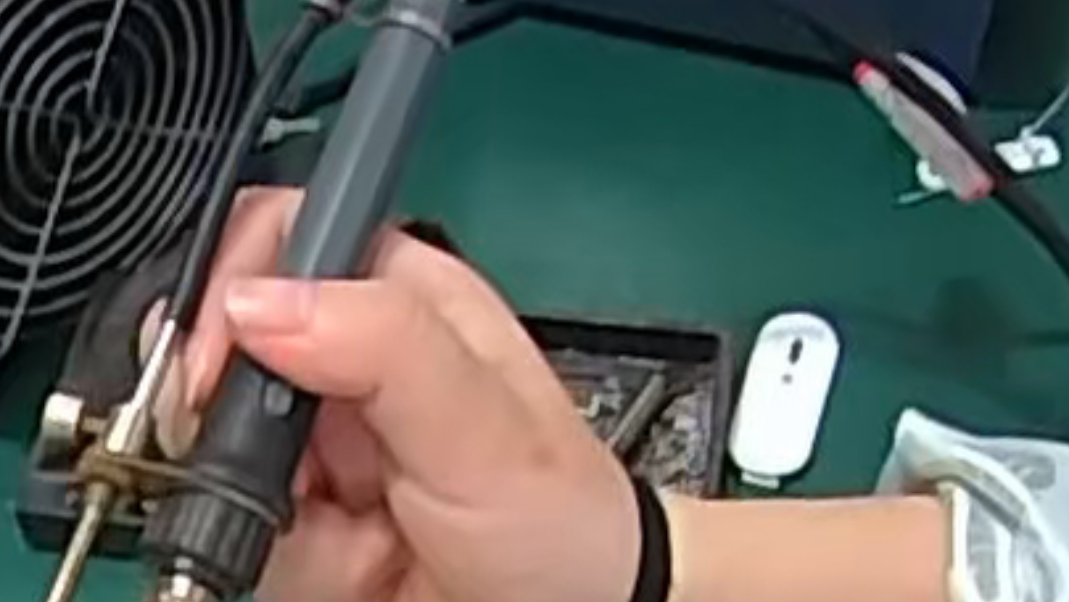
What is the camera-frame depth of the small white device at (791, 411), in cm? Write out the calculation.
Opposite edges: (806, 310), (757, 488)
Physical size parallel to the image plane ≈ 4.5 cm
Size in the image = sqrt((806 - 757)^2 + (488 - 310)^2) = 185 px
Focal length ≈ 1900 px
Depth = focal length * physical size / size in the image = 1900 * 4.5 / 185 = 46.2 cm
